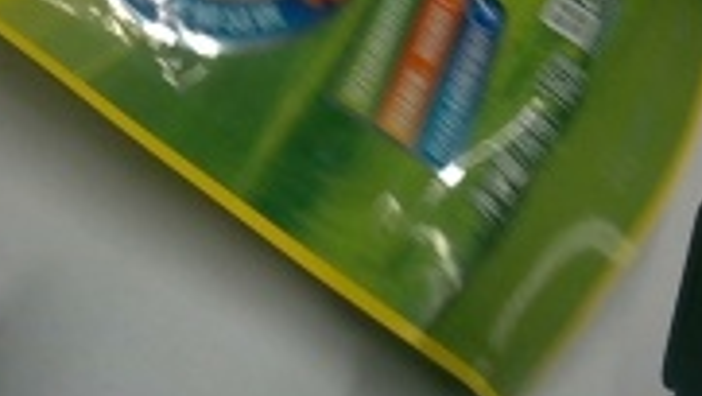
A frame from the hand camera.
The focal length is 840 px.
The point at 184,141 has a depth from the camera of 0.117 metres.
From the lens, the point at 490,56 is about 0.140 metres away.
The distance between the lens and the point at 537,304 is 0.132 metres.
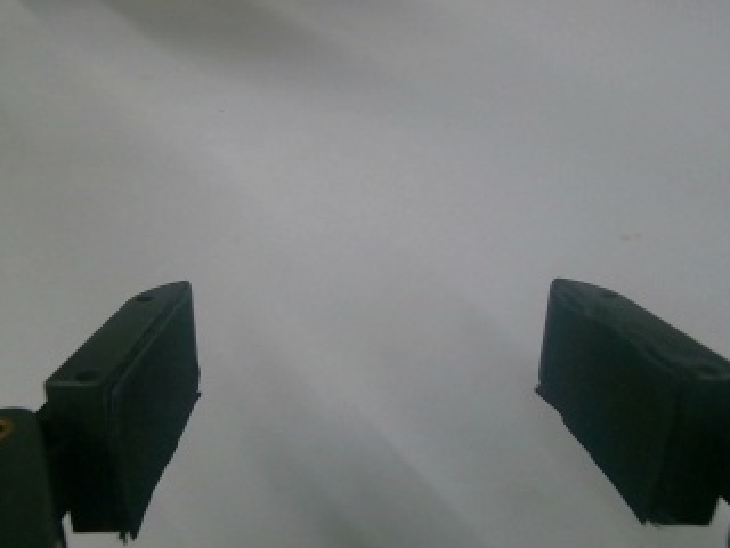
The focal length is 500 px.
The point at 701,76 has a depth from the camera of 0.261 metres.
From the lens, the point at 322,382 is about 0.155 metres away.
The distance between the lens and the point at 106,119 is 0.234 metres.
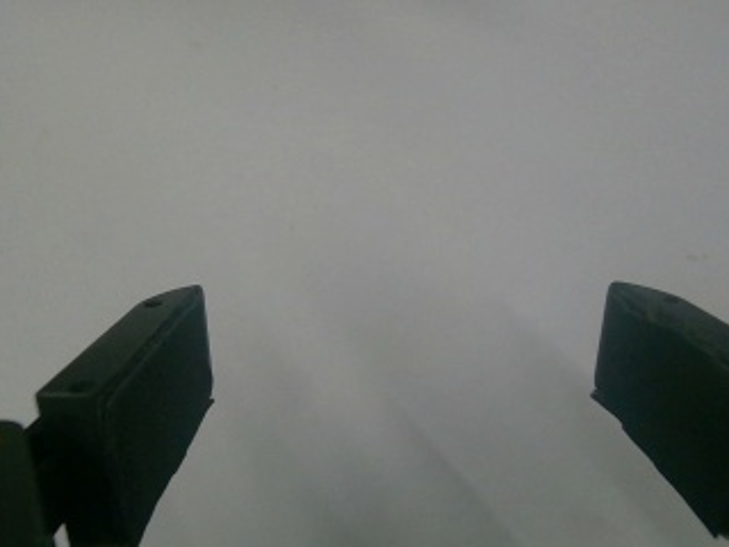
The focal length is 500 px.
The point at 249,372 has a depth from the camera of 0.148 metres.
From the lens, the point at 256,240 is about 0.177 metres away.
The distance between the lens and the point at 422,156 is 0.208 metres.
